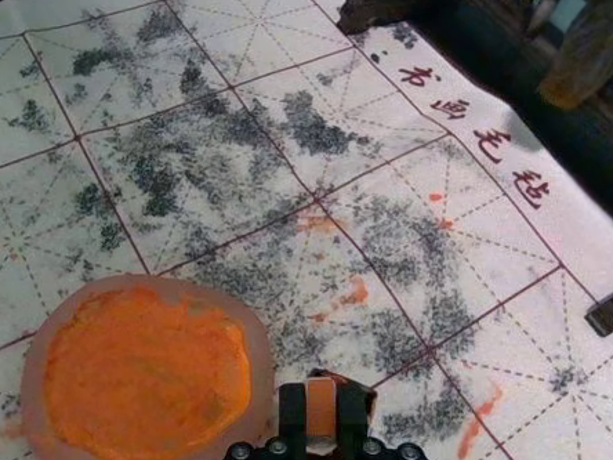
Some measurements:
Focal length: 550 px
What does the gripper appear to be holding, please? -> A small piece with an orange-brown face.
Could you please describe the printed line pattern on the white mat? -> It has a grid of dark reddish solid lines, with dashed guide lines crossing inside the squares.
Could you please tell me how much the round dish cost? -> Sorry, the photo can't show its price.
Tell me how far into the scene point (548, 44) sits, measured from the camera. -> 0.307m
